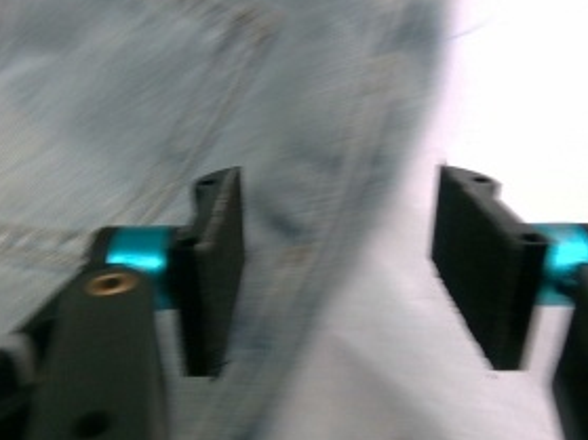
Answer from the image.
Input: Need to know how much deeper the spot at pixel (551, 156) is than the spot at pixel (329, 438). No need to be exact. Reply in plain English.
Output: By about 3 cm.
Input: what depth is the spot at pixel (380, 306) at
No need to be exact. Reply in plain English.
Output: I'd estimate 13 cm.
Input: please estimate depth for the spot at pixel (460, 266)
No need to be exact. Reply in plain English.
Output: Maybe 10 cm.
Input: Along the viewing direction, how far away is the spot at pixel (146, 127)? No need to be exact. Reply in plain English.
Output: Depth: 18 cm.
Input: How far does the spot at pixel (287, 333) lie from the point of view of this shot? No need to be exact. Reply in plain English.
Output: The camera is 13 cm from the spot at pixel (287, 333).
